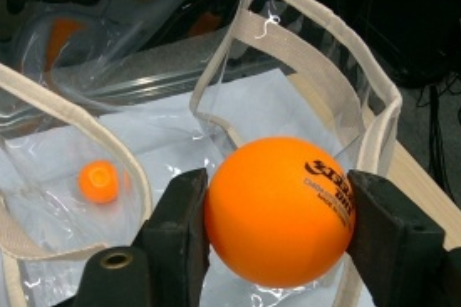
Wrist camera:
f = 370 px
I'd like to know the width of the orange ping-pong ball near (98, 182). 4 cm
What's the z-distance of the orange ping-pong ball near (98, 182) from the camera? 33 cm
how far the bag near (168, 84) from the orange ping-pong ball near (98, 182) 16 cm
